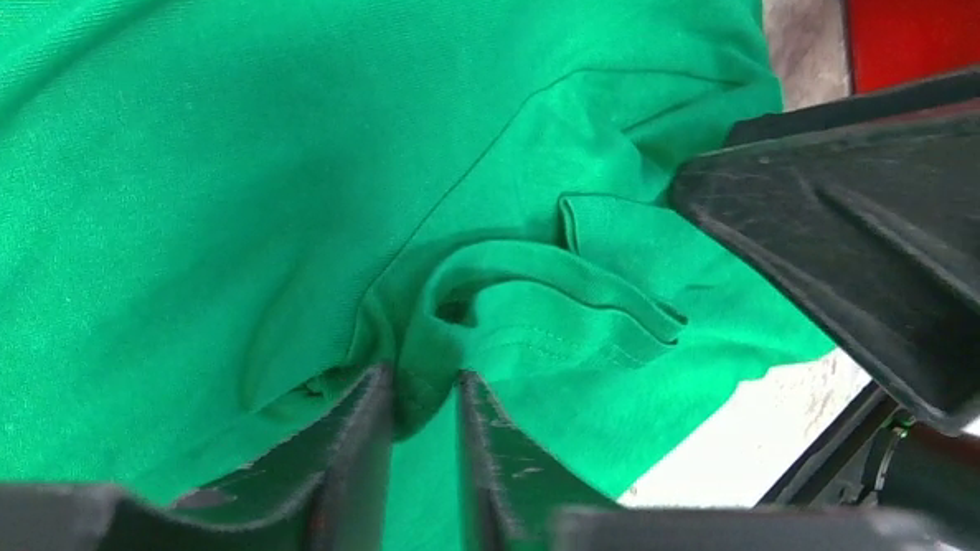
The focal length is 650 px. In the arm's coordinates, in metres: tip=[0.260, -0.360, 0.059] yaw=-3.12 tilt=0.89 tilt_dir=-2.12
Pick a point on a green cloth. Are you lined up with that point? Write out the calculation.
Green cloth: at (256, 152)
Spot straight below the gripper: (395, 369)
Error right in the picture ≈ -0.029 m
Error up in the picture ≈ 0.052 m
Picture right, in the arm's axes = (cos(yaw), sin(yaw)) = (cos(-3.12), sin(-3.12)) = (-1.000, -0.022)
Picture up, in the arm's axes = (-sin(yaw), cos(yaw)) = (0.022, -1.000)
Move = error right · picture right + error up · picture up = -0.029 · (-1.000, -0.022) + 0.052 · (0.022, -1.000) = (0.030, -0.051) m
New position = tip + move = (0.260, -0.360) + (0.030, -0.051) = (0.290, -0.411) m
Distance to move = √(0.030² + (-0.051)²) = 0.059 m
Lined up (within 0.02 m)? 0.059 ≥ 0.02, so no
